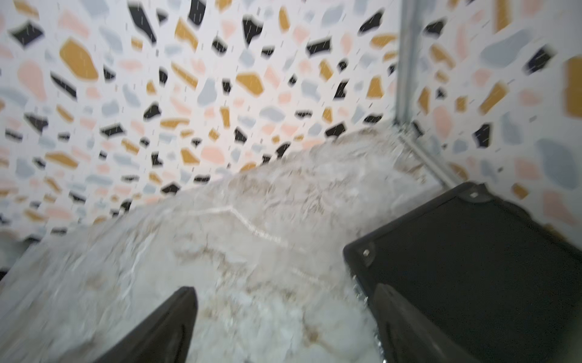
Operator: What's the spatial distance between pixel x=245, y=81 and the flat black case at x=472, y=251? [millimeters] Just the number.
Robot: 455
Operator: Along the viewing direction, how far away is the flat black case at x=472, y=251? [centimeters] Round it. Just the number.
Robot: 22
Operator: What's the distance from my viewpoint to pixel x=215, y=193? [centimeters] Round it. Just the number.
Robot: 53
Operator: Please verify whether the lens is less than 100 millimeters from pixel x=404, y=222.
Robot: no
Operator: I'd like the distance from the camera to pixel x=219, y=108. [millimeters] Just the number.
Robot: 468
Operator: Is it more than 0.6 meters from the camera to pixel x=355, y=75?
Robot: no
